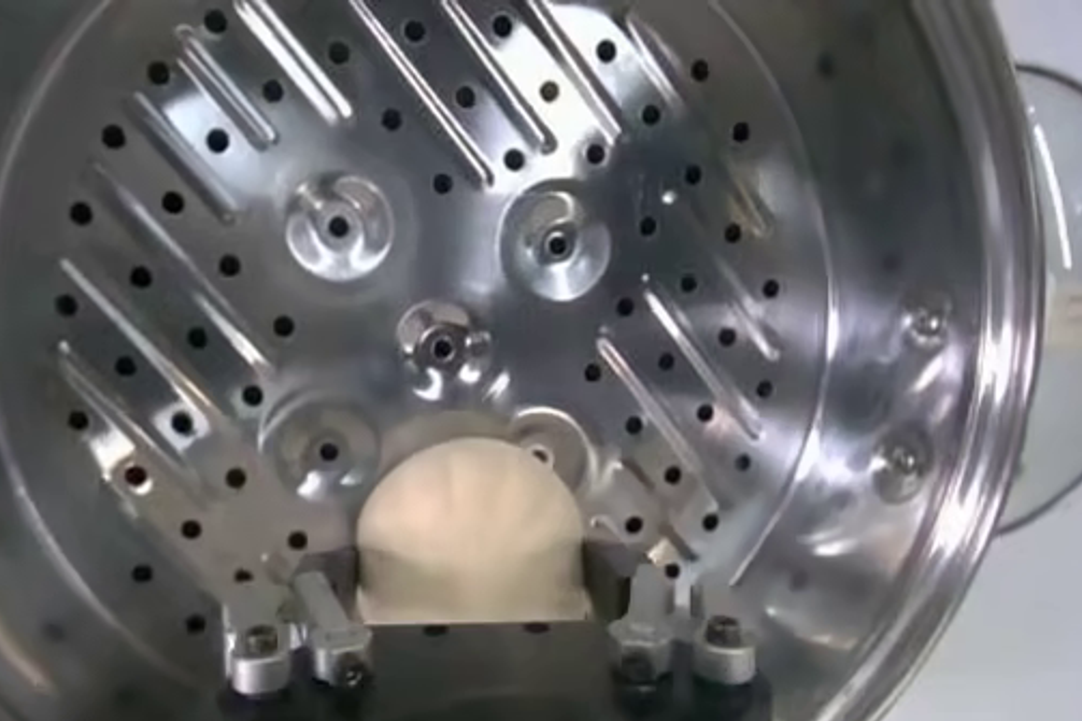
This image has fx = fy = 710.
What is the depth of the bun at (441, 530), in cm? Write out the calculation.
Actual span ≈ 7.4 cm
Endpoints: (358, 530), (584, 530)
Apparent span = 584 - 358 = 226 px
Distance = focal length · actual span / apparent span = 710 · 7.4 / 226 = 23.2 cm
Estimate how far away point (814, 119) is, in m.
0.23
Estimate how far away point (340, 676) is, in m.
0.15
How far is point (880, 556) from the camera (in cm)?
21.4
